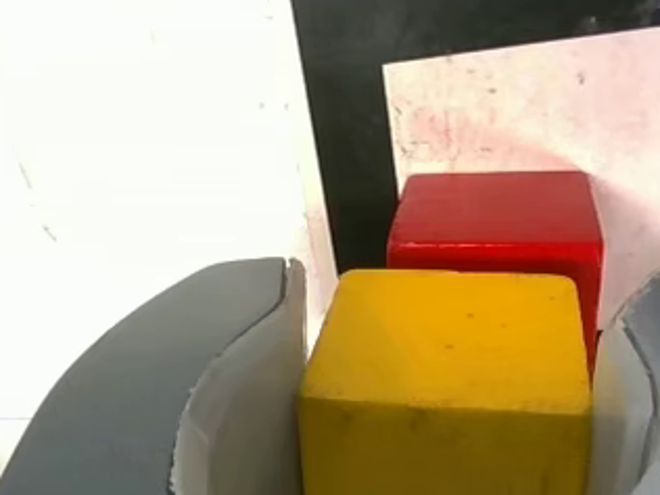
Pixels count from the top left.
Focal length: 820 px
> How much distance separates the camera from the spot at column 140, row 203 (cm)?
21cm
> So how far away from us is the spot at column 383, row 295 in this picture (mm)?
135mm
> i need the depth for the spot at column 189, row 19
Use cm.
19cm
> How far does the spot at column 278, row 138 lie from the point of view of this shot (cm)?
20cm
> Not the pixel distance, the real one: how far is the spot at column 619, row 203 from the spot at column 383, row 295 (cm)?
8cm
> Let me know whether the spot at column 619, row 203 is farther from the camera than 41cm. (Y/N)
N
